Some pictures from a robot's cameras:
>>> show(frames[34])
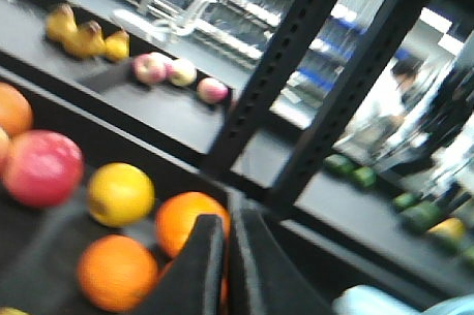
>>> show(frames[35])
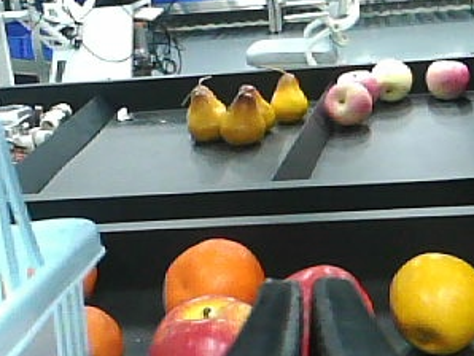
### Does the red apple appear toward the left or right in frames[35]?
Right

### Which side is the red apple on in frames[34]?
Left

